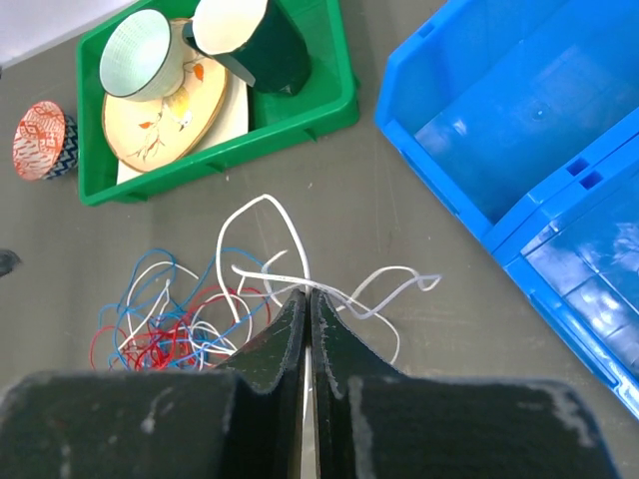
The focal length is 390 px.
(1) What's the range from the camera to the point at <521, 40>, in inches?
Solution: 13.7
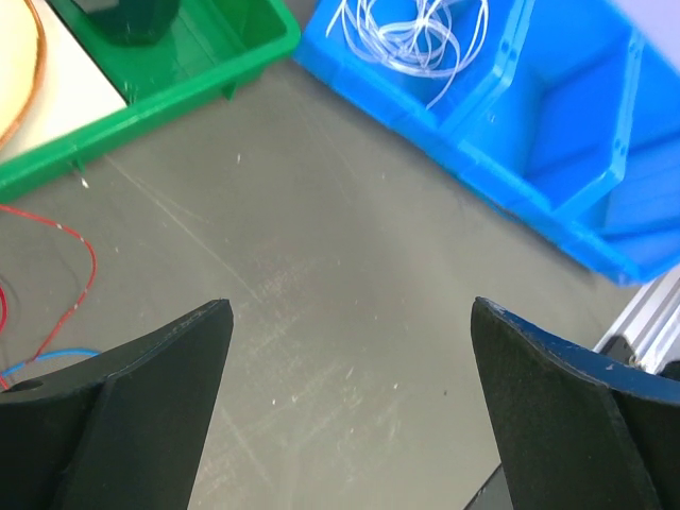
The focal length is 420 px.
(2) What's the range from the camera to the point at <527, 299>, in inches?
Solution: 18.2
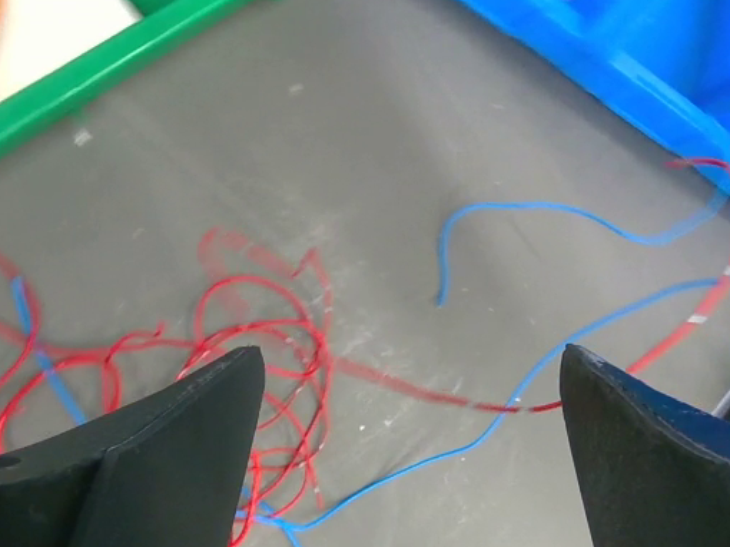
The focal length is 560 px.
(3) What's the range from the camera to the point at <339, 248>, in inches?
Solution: 12.9
